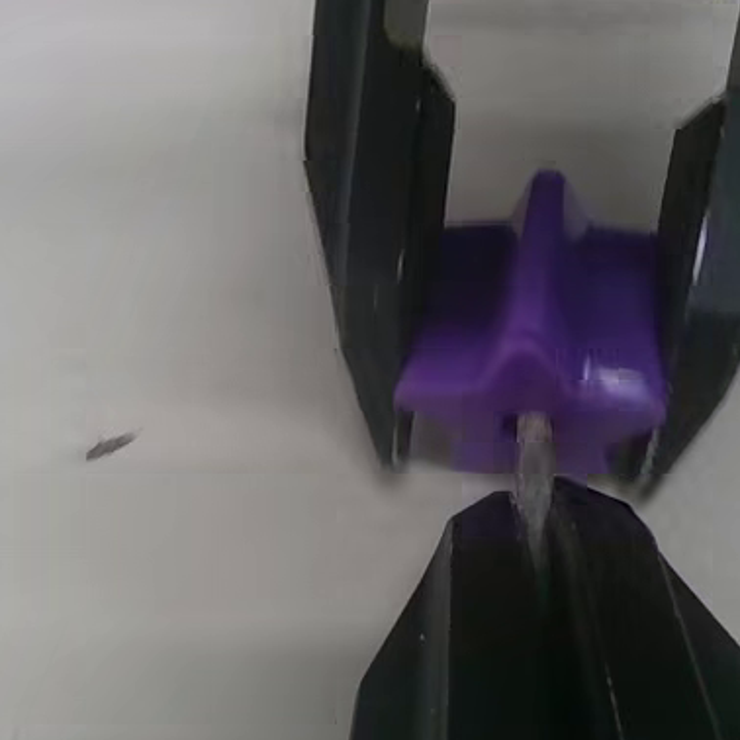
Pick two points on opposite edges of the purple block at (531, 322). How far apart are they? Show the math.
Physical size ≈ 2.9 cm
Endpoints: (421, 317), (660, 328)
Size in the image = √((660 − 421)² + (328 − 317)²) = 239 px
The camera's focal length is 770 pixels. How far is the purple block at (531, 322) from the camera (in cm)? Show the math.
Distance from the camera = focal length × physical size ÷ size in the image = 770 × 2.9 ÷ 239 = 9.3 cm
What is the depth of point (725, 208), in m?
0.085
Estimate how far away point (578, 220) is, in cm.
10.1
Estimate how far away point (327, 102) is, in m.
0.088
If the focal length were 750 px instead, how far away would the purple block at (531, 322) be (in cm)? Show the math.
Distance from the camera = focal length × physical size ÷ size in the image = 750 × 2.9 ÷ 239 = 9.1 cm
